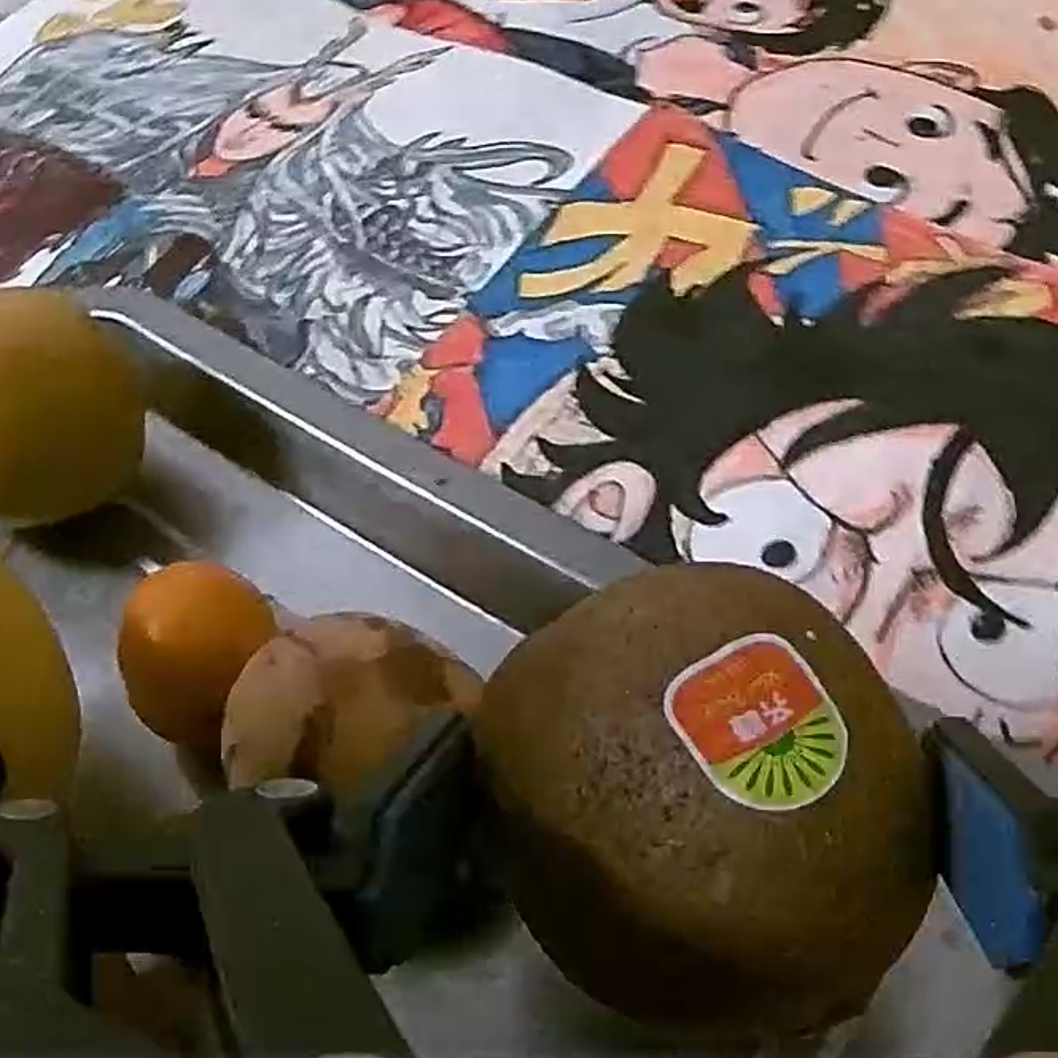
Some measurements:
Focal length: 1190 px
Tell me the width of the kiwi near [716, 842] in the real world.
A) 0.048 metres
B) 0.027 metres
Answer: A)
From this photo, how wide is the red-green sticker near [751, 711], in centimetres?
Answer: 1.5 centimetres.
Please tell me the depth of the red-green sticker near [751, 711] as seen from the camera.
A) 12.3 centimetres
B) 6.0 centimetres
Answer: A)
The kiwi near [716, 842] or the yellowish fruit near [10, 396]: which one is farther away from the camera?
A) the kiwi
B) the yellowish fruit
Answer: B)
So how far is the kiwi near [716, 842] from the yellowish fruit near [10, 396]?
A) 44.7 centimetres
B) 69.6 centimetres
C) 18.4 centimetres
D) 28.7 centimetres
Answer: C)
